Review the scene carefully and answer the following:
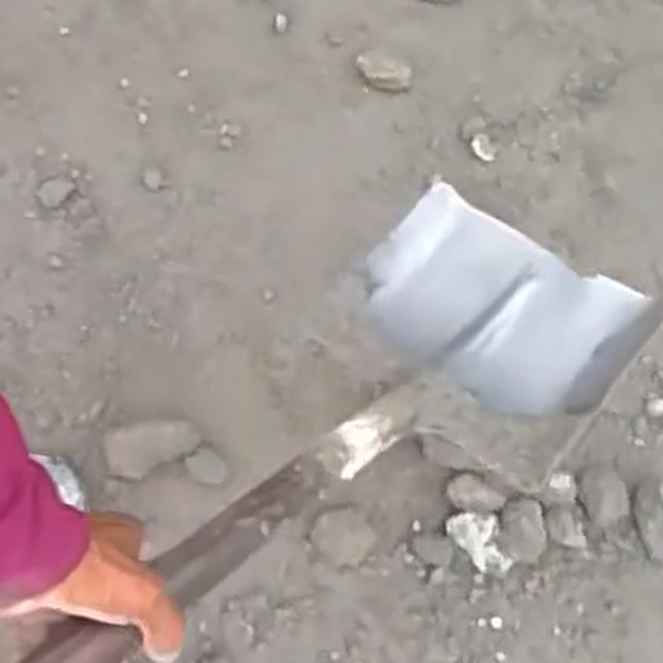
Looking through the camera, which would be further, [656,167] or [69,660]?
[656,167]

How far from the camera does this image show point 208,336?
130.4cm

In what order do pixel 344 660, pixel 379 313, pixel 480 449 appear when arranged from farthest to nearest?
pixel 344 660, pixel 379 313, pixel 480 449

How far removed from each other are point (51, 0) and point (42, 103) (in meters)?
0.17

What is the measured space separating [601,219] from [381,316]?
22.65 inches

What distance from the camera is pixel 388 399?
31.69 inches

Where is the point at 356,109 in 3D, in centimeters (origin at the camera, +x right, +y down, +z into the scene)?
(3.5, -30.7, 141.0)

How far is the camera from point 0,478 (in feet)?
1.62

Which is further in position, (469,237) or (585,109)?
(585,109)

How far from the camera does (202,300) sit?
1.32m

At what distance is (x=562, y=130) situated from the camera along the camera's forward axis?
141.1cm

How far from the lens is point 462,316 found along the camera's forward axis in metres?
0.92

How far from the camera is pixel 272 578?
1.24 metres

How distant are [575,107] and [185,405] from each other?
671mm

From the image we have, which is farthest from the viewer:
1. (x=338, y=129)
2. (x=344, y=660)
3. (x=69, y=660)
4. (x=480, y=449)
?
(x=338, y=129)

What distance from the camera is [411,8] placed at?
4.781 feet

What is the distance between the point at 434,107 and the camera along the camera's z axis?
1407 millimetres

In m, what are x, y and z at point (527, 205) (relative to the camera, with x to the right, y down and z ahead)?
(0.261, -0.169, 1.383)

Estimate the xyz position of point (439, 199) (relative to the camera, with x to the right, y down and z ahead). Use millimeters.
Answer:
(98, -121, 943)

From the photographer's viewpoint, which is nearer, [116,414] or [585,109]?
[116,414]

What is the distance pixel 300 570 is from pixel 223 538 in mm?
610

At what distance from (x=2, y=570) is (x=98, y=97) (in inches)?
38.81

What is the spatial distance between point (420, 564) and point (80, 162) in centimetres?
67.0
